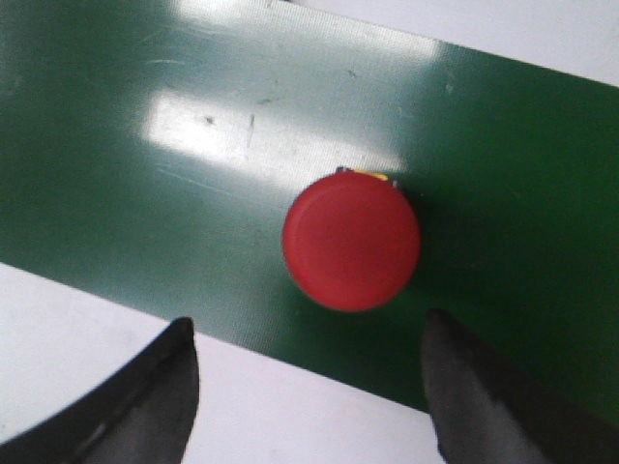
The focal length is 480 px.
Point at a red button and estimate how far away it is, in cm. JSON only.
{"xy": [351, 239], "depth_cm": 13.5}
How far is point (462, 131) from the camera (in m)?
0.195
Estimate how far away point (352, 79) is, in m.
0.199
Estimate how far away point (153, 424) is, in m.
0.084
